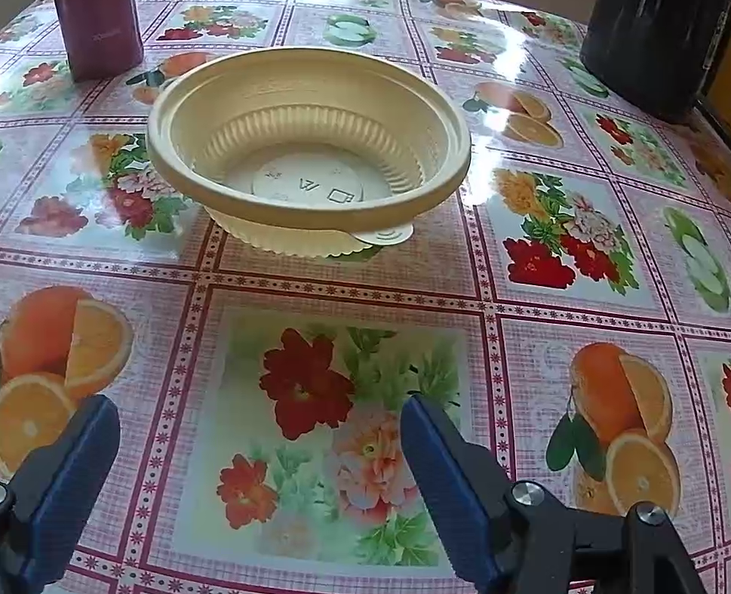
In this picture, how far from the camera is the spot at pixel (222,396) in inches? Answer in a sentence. That's 6.2 in.
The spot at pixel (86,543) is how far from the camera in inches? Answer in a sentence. I'd estimate 4.6 in.
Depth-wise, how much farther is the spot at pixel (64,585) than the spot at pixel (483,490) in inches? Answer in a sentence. That's about 0.8 in.
